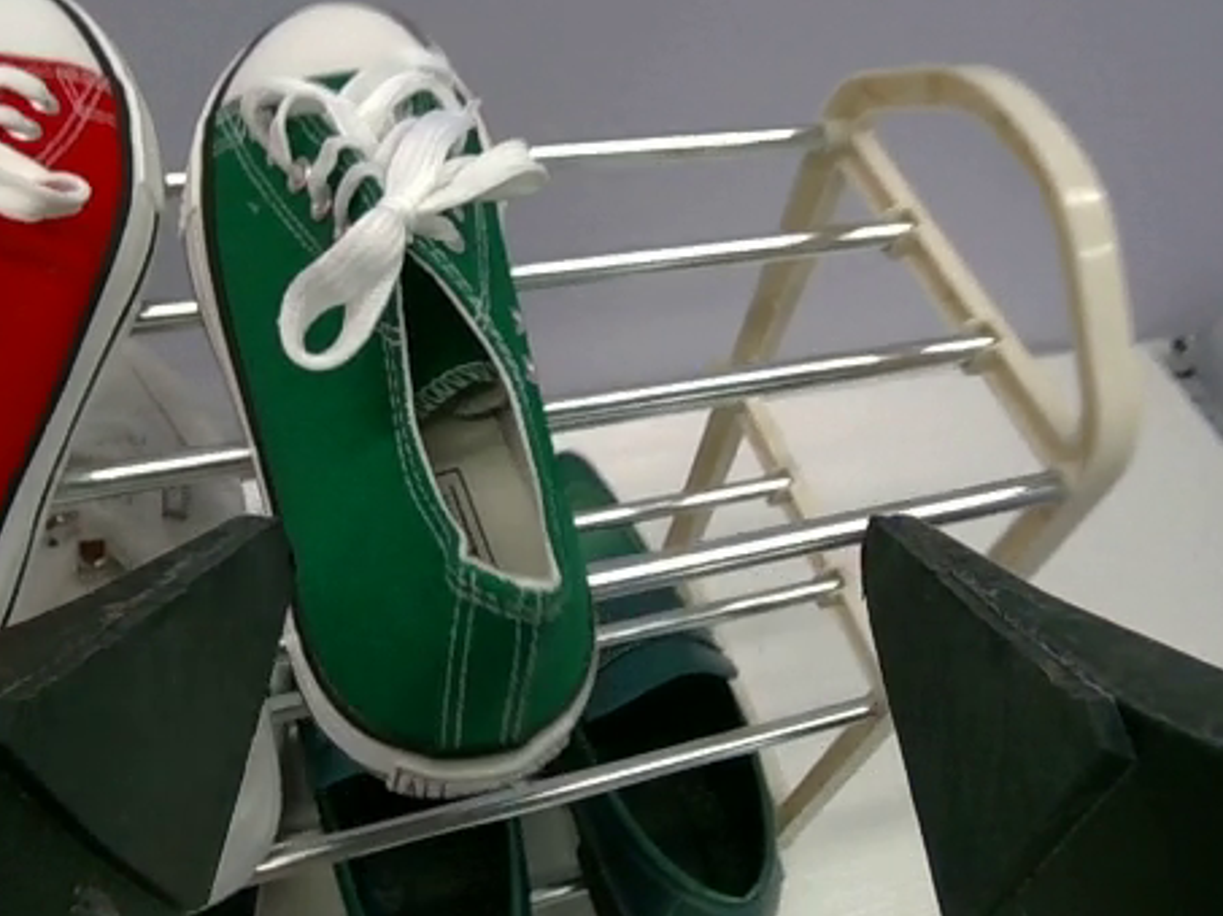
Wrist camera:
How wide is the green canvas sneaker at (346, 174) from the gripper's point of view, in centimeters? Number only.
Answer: 7.0
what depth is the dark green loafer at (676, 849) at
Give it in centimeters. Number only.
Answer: 46.5
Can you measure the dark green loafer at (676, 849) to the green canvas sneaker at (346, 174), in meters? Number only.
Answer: 0.343
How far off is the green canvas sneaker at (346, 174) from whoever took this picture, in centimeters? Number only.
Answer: 24.4
